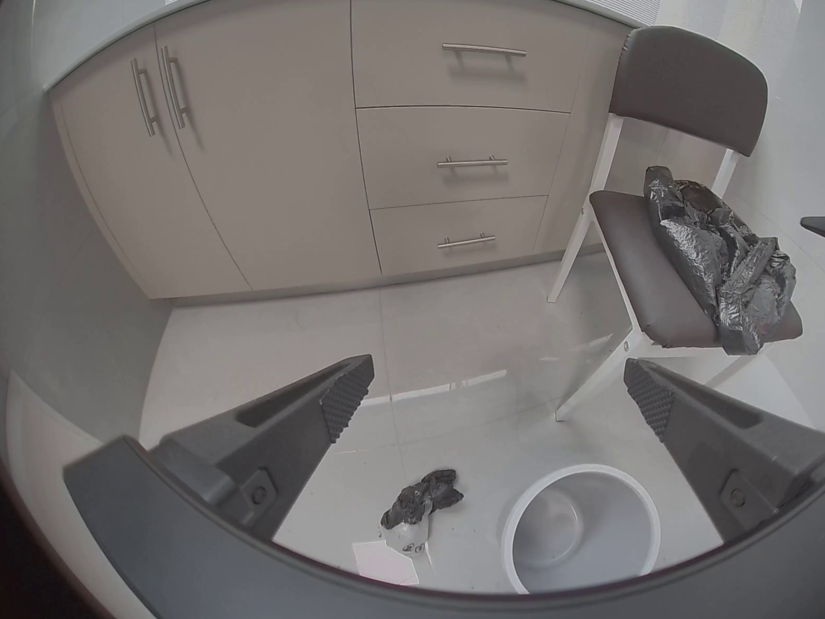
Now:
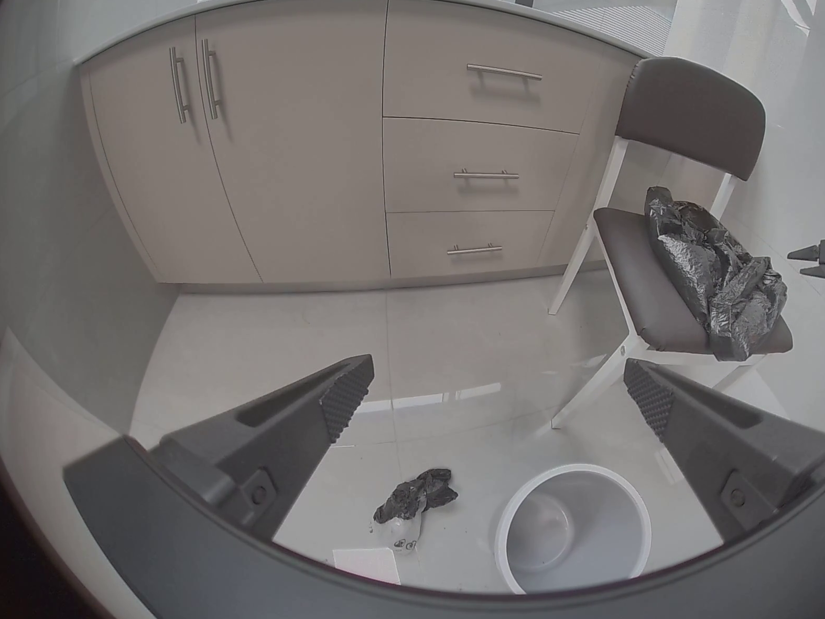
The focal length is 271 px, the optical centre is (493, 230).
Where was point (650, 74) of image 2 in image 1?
[644, 45]
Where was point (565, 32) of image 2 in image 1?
[549, 4]
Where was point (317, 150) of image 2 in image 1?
[292, 149]
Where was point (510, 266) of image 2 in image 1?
[505, 255]
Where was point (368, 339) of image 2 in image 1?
[365, 339]
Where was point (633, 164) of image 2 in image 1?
[629, 143]
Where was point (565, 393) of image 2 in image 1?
[568, 383]
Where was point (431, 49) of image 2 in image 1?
[403, 31]
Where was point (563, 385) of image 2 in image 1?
[566, 375]
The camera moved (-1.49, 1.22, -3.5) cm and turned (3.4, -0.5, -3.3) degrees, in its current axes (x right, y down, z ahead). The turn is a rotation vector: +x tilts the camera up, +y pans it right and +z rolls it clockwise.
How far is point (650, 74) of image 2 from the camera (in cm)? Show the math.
In image 1: (644, 45)
Lens distortion: too large to triangulate
Estimated depth ≈ 45.2 cm
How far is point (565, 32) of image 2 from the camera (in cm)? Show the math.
In image 1: (549, 4)
Lens distortion: too large to triangulate
Estimated depth ≈ 46.6 cm
